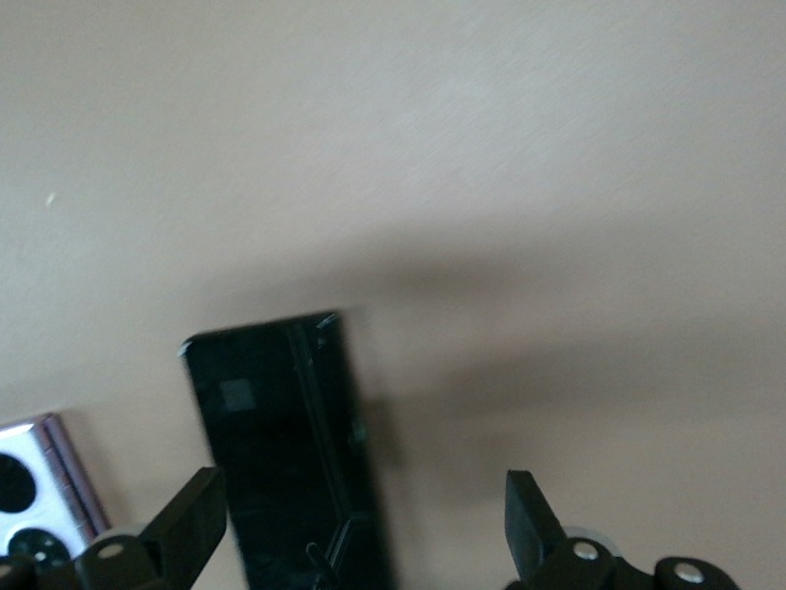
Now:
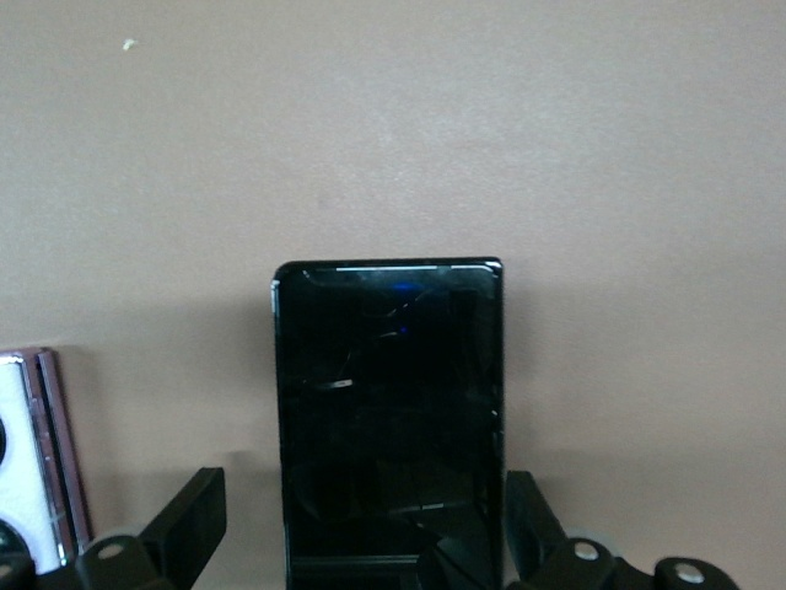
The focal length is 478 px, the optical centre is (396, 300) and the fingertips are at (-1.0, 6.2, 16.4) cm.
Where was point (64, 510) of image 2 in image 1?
[85, 519]
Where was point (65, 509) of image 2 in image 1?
[86, 518]
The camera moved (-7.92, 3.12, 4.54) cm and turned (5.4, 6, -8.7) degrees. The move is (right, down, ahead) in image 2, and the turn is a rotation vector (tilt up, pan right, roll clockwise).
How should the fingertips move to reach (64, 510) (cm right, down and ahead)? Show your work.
Same point in image 1: (85, 519)
Lens distortion: small
With the camera's turn undone = (85, 519) rotated by (-5.4, -6, 8.7) degrees = (-48, 536)
Parallax in x = -48 - 64 = -112 px
Pixels from centre = -48 - 396 = -444 px
Depth = (focal length * move right - pixels from centre * move ahead) / parallax = (478 * (-7.92) - (-444) * 4.54) / (-112) = (-3785.76 - (-2015.76)) / (-112) = -1770 / (-112) = 15.8 cm
Right of the camera = (x - centre x) * depth / focal length = (64 - 396) * 15.8 / 478 = -11.0 cm
Down from the camera = (y - centre y) * depth / focal length = (510 - 300) * 15.8 / 478 = 6.9 cm
Offset = (right, down, depth) - fingertips = (-11.0, 6.9, 15.8) - (-1.0, 6.2, 16.4) = (-10.0, 0.7, -0.6) cm
Would closing now pinch that exact spot? no
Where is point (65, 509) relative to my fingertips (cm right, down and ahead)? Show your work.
Same point in image 1: (86, 518)
Lens distortion: small
With the camera's turn undone = (86, 518) rotated by (-5.4, -6, 8.7) degrees = (-46, 535)
Parallax in x = -46 - 65 = -111 px
Pixels from centre = -46 - 396 = -442 px
Depth = (focal length * move right - pixels from centre * move ahead) / parallax = (478 * (-7.92) - (-442) * 4.54) / (-111) = (-3785.76 - (-2006.68)) / (-111) = -1779.08 / (-111) = 16.0 cm
Right of the camera ~ -11.2 cm
Down from the camera ~ 7.1 cm
Offset = (right, down, depth) - fingertips = (-11.2, 7.1, 16.0) - (-1.0, 6.2, 16.4) = (-10.2, 0.9, -0.4) cm
Would closing now pinch that exact spot? no
